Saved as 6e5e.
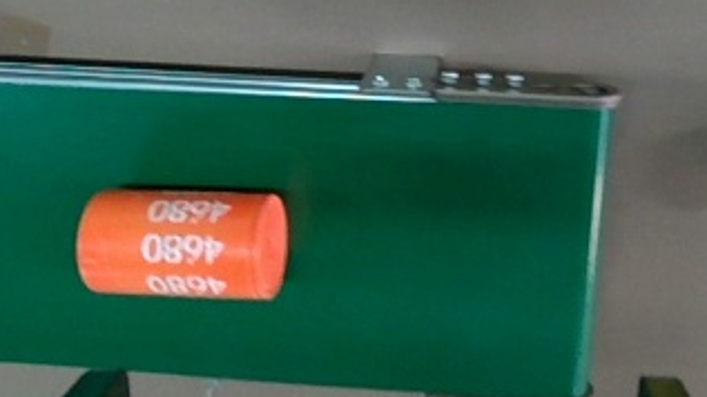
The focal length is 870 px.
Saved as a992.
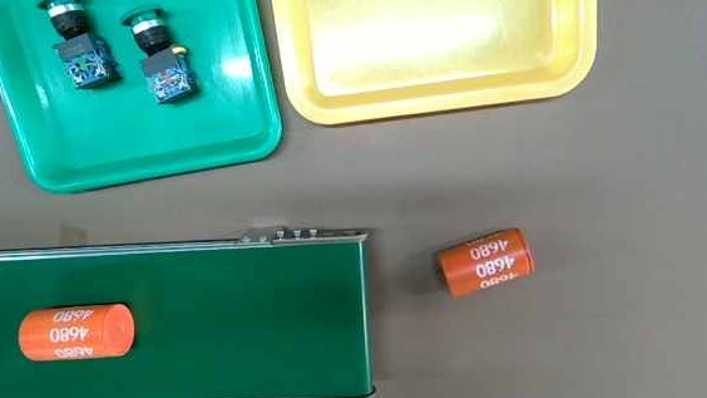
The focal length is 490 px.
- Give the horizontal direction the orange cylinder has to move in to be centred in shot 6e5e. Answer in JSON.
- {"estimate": "right"}
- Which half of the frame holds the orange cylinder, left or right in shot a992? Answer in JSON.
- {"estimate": "left"}
